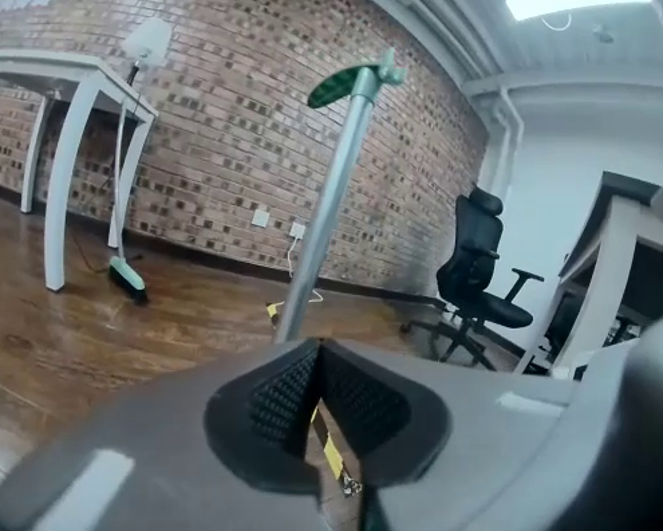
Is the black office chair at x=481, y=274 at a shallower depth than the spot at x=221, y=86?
no
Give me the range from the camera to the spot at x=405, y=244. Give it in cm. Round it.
That's 184 centimeters.
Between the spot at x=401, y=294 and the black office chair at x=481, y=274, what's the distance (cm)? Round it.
Roughly 89 centimeters.
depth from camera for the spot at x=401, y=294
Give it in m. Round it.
2.07 meters or so.
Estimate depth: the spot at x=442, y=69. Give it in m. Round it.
Maybe 1.33 meters.
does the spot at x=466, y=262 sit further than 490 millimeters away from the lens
yes
